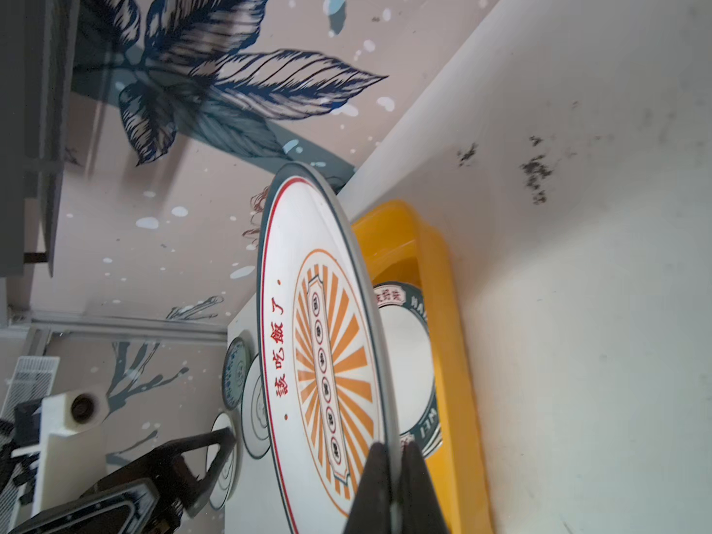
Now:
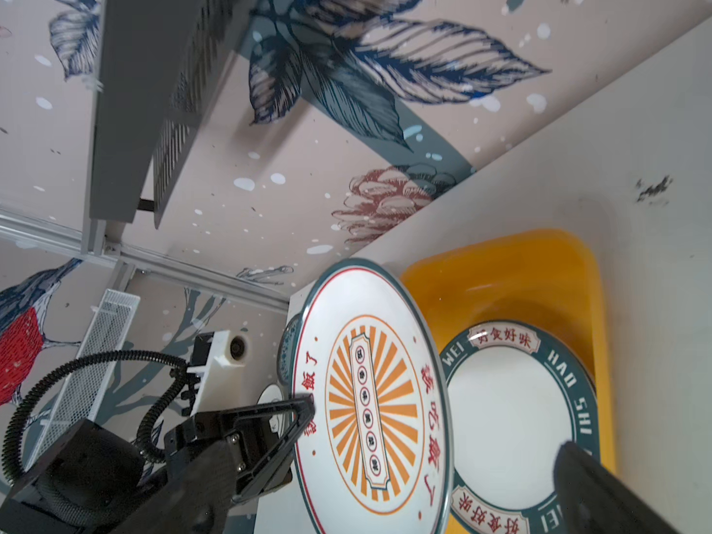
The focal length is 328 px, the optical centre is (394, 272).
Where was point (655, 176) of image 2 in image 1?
[467, 145]
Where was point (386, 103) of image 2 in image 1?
[259, 125]
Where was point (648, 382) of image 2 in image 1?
[480, 300]
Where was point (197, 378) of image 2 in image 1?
moved
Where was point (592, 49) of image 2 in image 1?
[412, 54]
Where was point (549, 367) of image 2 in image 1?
[413, 310]
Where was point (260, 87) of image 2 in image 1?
[136, 130]
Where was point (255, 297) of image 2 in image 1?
[191, 334]
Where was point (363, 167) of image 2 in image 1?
[258, 185]
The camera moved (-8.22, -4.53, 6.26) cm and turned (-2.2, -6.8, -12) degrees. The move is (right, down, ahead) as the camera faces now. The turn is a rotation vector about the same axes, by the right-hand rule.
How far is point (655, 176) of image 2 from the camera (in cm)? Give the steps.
Same point in image 1: (467, 145)
Lens distortion: small, but non-square pixels can throw off triangulation
Estimated depth: about 30.1 cm
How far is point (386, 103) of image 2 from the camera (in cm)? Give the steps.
Same point in image 1: (259, 125)
Lens distortion: small, but non-square pixels can throw off triangulation
Estimated depth: about 42.1 cm
